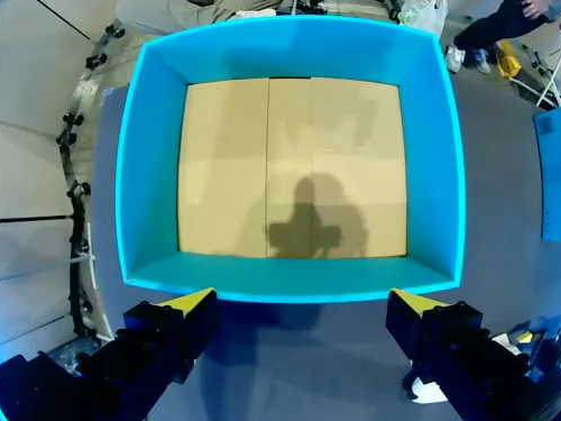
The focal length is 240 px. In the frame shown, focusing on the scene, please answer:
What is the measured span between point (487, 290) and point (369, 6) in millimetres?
1751

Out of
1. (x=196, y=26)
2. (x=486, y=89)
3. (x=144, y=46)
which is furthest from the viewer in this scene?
(x=196, y=26)

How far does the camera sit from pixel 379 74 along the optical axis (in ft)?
0.97

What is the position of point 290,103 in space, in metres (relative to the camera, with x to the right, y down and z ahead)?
(0.012, -0.161, 0.334)

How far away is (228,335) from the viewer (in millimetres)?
361

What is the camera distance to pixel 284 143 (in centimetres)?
33.7

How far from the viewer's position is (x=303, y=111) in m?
0.33

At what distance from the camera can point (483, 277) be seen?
1.033 feet

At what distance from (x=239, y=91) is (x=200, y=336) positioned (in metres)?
0.35

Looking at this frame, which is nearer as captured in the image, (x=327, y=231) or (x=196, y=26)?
(x=327, y=231)

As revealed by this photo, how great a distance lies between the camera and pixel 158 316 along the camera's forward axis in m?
0.07

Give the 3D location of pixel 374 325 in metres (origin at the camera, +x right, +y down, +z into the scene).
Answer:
(0.150, 0.191, 0.337)

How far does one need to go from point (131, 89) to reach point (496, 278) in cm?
68.0

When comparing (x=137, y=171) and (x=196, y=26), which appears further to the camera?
(x=196, y=26)

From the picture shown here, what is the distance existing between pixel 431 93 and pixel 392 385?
509mm

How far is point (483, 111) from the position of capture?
0.998ft

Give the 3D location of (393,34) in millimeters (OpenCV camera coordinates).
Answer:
(126, -207, 197)

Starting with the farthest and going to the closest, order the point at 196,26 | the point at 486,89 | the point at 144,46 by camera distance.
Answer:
1. the point at 196,26
2. the point at 486,89
3. the point at 144,46

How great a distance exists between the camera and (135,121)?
0.23 metres

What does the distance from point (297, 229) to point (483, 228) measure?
13.37 inches

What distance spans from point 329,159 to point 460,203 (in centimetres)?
19.3

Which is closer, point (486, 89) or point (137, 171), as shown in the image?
point (137, 171)

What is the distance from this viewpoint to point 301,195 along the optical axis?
1.107ft
